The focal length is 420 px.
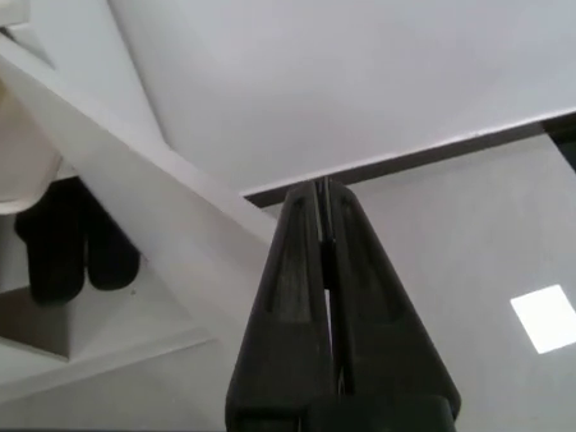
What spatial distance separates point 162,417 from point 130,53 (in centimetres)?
77.6

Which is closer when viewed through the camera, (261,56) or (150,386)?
(261,56)

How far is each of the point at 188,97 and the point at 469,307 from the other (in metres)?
0.790

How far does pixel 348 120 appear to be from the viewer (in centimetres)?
86.6

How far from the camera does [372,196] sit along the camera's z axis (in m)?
1.093

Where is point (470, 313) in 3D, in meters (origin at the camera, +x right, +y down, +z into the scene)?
(0.434, 0.233, 0.992)

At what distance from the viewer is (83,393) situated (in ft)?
3.124

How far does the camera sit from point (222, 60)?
0.646 meters

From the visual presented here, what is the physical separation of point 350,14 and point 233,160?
360mm

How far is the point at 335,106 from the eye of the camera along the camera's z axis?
0.818m

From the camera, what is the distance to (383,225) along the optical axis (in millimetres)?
1065

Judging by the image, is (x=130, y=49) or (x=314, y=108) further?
(x=314, y=108)

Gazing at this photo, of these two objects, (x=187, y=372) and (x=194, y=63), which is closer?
(x=194, y=63)

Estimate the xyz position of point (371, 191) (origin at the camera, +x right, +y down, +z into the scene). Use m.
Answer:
(0.217, -0.066, 1.101)

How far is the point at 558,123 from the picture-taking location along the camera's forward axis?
43.96 inches

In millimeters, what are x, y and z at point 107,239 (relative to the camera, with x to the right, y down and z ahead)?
(-295, 39, 684)

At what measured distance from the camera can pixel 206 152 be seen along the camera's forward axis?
818 millimetres

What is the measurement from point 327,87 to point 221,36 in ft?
0.749

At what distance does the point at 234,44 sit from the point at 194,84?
9.4 cm

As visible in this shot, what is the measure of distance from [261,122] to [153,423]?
69.2 cm

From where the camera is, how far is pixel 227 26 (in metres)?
0.603
